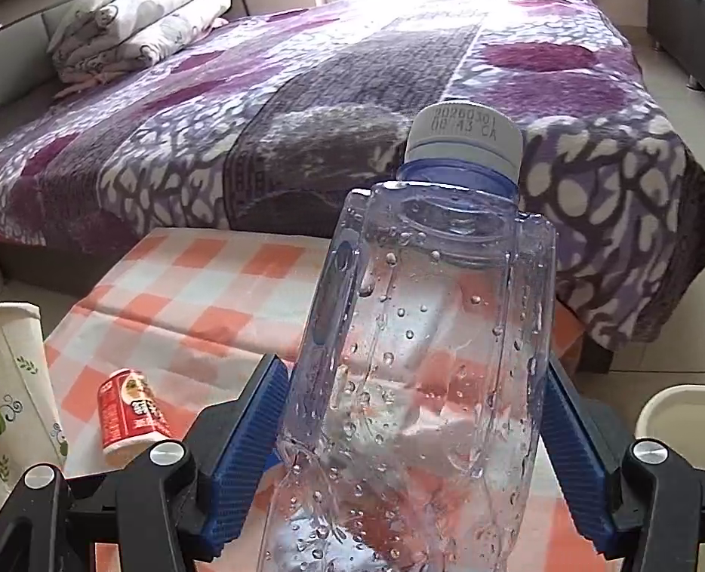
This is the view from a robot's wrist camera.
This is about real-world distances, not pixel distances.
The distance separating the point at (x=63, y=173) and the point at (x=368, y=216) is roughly 0.863 m.
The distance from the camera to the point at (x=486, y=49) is 0.685 m.
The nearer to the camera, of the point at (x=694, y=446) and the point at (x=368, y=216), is the point at (x=368, y=216).
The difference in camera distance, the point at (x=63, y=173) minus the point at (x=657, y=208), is 0.365 m.
